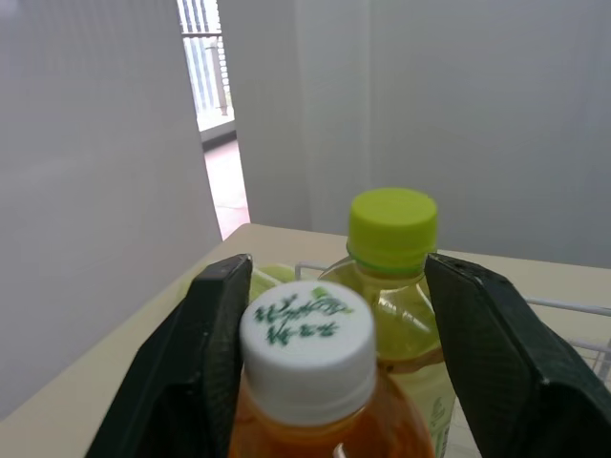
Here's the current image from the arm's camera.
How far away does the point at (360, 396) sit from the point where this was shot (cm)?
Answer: 7.5 cm.
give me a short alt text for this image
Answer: black gripper reaching around a capped drink bottle
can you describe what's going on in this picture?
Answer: two black gripper fingers are on either side of a bottle with a white cap and orange-brown contents. behind it is another bottle with a bright green cap, next to a wire rack on a pale tabletop. plain grey panels fill most of the background, with a bright gap showing a barred window on the left.
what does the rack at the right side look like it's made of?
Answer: thin metal wire, maybe coated
